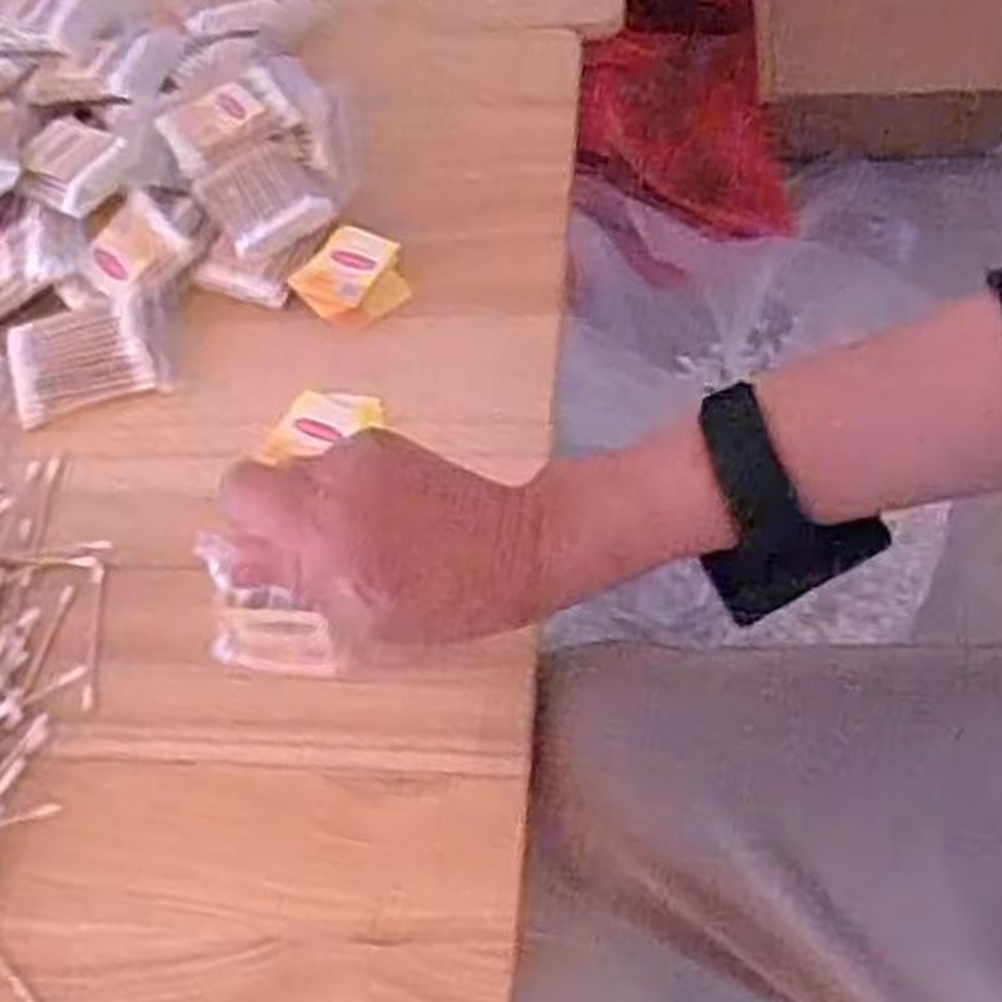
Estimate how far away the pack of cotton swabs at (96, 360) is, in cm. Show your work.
Endpoints: (10, 380), (163, 331)
Physical size ≈ 8.7 cm
Size in pixels = √((163 - 10)² + (380 - 331)²) = 161 px
Focal length ≈ 1100 px
Distance from the camera = focal length × physical size / size in pixels = 1100 × 8.7 / 161 = 59.4 cm
